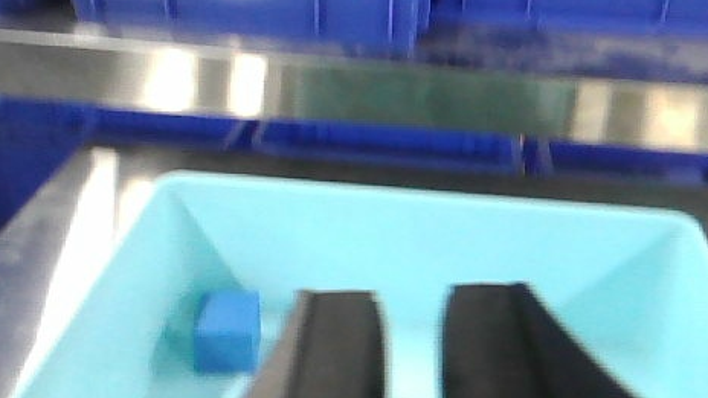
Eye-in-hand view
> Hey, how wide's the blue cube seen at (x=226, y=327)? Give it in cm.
3.6
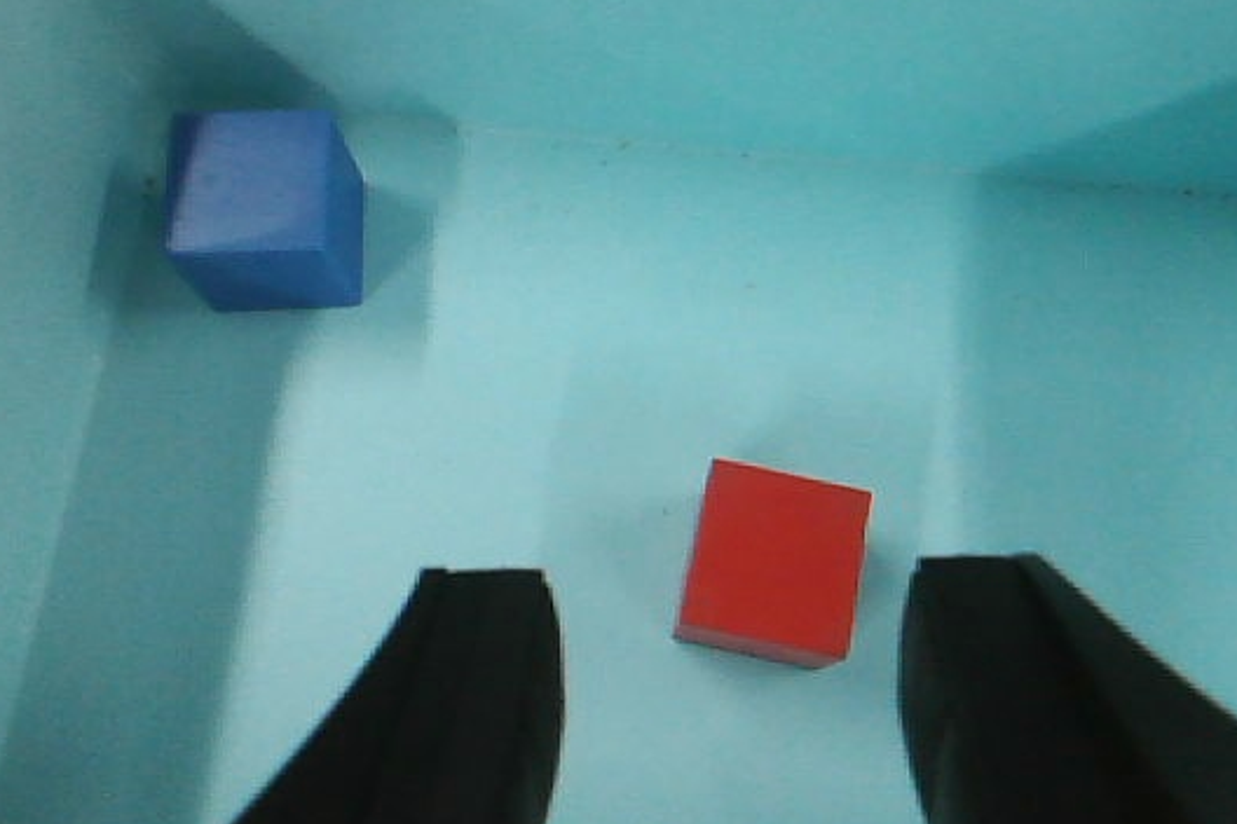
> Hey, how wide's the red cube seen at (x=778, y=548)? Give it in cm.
3.6
